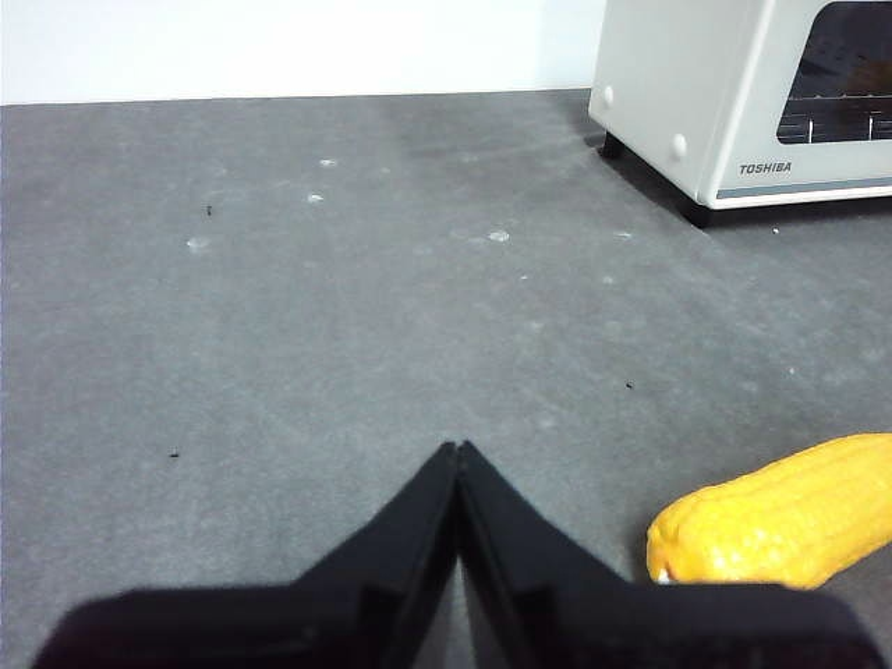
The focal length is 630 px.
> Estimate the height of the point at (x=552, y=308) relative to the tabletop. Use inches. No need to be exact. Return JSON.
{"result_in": 0}
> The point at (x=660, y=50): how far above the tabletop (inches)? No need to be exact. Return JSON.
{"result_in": 4}
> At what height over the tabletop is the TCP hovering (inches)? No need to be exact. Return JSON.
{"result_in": 5}
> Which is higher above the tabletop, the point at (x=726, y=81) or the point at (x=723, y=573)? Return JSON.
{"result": "point at (x=726, y=81)"}
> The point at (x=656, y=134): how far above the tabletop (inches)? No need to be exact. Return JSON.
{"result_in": 2}
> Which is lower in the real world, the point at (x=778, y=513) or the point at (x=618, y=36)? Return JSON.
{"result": "point at (x=778, y=513)"}
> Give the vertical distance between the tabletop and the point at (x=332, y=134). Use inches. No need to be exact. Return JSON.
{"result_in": 0}
